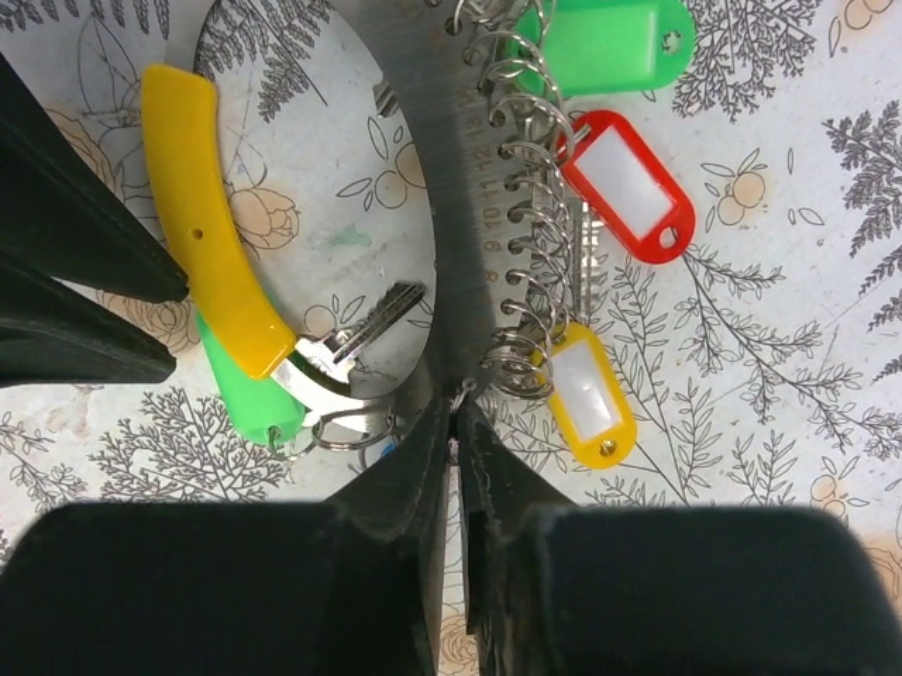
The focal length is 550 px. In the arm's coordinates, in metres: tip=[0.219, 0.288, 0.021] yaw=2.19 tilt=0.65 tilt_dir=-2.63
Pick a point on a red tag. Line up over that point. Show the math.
Red tag: pixel (615, 172)
Spot straight below the gripper: (449, 395)
Offset right in the picture ≈ 0.044 m
Offset up in the picture ≈ 0.063 m
Picture right, in the arm's axes = (cos(yaw), sin(yaw)) = (cos(2.19), sin(2.19)) = (-0.580, 0.814)
Picture up, in the arm's axes = (-sin(yaw), cos(yaw)) = (-0.814, -0.580)
Move = offset right * picture right + offset up * picture up = 0.044 * (-0.580, 0.814) + 0.063 * (-0.814, -0.580) = (-0.077, -0.001) m
Target = tip + move = (0.219, 0.288) + (-0.077, -0.001) = (0.142, 0.287) m
Length of the move = sqrt((-0.077)^2 + (-0.001)^2) = 0.077 m
Lined up before moving (within 0.02 m)? 0.077 >= 0.02, so no
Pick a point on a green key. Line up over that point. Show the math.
Green key: pixel (606, 45)
Spot straight below the gripper: (449, 395)
Offset right in the picture ≈ 0.039 m
Offset up in the picture ≈ 0.093 m
Picture right, in the arm's axes = (cos(yaw), sin(yaw)) = (cos(2.19), sin(2.19)) = (-0.580, 0.814)
Picture up, in the arm's axes = (-sin(yaw), cos(yaw)) = (-0.814, -0.580)
Move = offset right * picture right + offset up * picture up = 0.039 * (-0.580, 0.814) + 0.093 * (-0.814, -0.580) = (-0.098, -0.022) m
Target = tip + move = (0.219, 0.288) + (-0.098, -0.022) = (0.121, 0.266) m
Length of the move = sqrt((-0.098)^2 + (-0.022)^2) = 0.100 m
Lined up before moving (within 0.02 m)? 0.100 >= 0.02, so no
